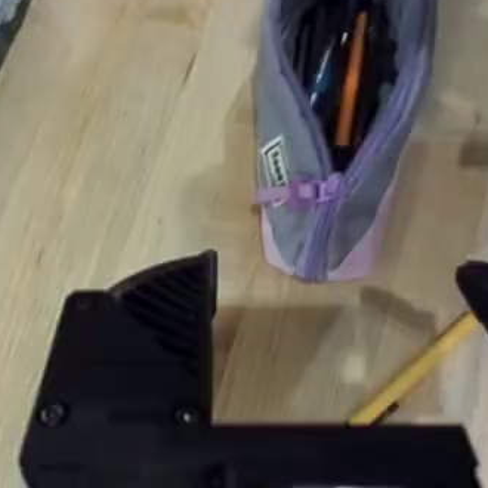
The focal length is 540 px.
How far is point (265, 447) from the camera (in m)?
0.100
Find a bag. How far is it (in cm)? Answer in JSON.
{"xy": [326, 206], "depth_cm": 29.2}
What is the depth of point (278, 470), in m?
0.099
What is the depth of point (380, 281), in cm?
36.3
